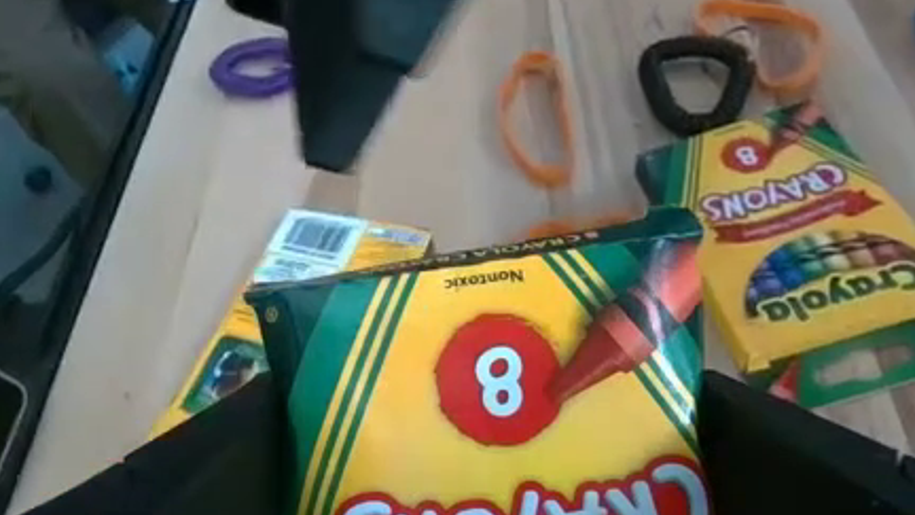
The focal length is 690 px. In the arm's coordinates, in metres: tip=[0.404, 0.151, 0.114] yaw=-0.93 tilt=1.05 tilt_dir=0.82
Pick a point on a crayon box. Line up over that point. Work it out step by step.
Crayon box: at (503, 427)
Going straight down, the gripper lands at: (504, 392)
Offset right in the picture ~ 0.002 m
Offset up in the picture ~ -0.011 m
Picture right, in the arm's axes = (cos(yaw), sin(yaw)) = (cos(-0.93), sin(-0.93)) = (0.598, -0.802)
Picture up, in the arm's axes = (-sin(yaw), cos(yaw)) = (0.802, 0.598)
Move = offset right * picture right + offset up * picture up = 0.002 * (0.598, -0.802) + (-0.011) * (0.802, 0.598) = (-0.008, -0.008) m
Goal = tip + move = (0.404, 0.151) + (-0.008, -0.008) = (0.396, 0.143) m
Length of the move = sqrt((-0.008)**2 + (-0.008)**2) = 0.011 m
Lined up before moving (within 0.02 m)? 0.011 < 0.02, so yes
